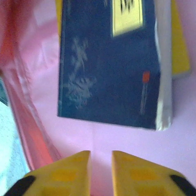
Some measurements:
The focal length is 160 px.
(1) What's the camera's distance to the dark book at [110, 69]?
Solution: about 5.5 inches
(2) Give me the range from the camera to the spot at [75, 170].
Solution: about 2.7 inches
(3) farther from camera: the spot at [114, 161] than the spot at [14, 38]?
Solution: no
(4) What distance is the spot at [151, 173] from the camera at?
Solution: about 2.7 inches
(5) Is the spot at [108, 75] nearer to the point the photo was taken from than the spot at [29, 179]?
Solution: no
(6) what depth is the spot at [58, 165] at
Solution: about 2.8 inches
